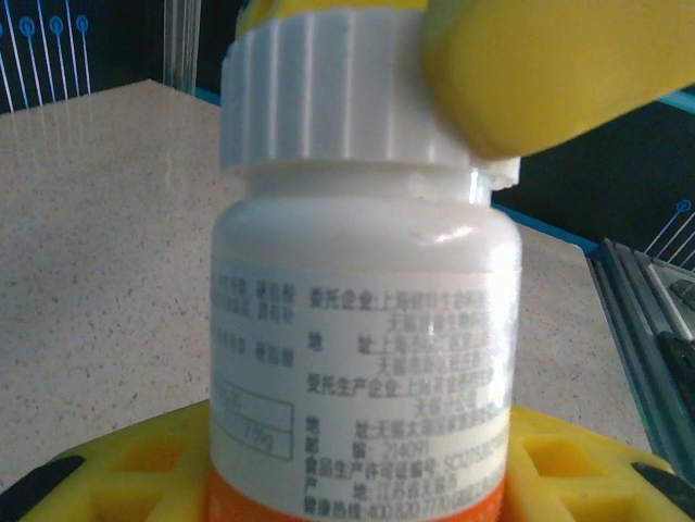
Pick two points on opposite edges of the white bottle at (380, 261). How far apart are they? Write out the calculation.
Actual span ≈ 4.3 cm
Edges: (211, 260), (520, 262)
Apparent span = sqrt((520 - 211)^2 + (262 - 260)^2) = 309 px
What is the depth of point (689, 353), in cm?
43.7
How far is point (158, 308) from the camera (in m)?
0.310
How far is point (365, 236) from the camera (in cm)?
4.7
